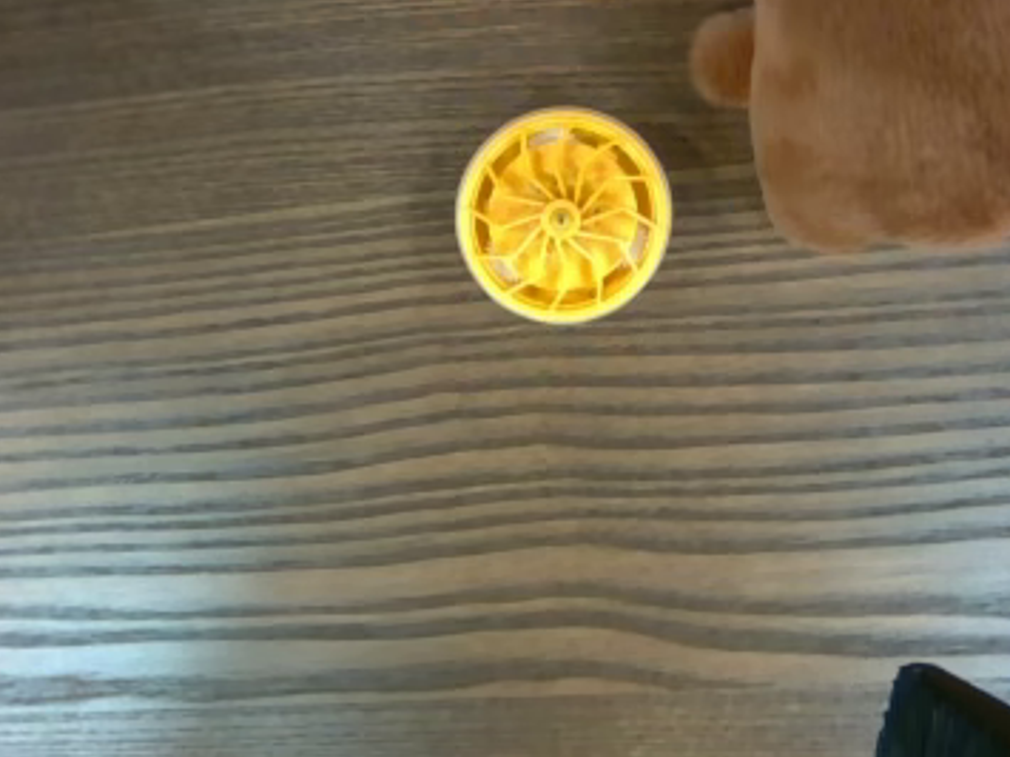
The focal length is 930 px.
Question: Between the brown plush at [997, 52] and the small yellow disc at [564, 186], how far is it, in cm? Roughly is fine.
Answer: roughly 9 centimetres

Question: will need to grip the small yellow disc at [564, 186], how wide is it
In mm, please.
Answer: About 50 millimetres across.

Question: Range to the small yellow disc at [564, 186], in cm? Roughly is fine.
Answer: It's 22 centimetres away.

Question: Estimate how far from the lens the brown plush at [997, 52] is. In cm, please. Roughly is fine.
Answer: It's about 16 centimetres away.

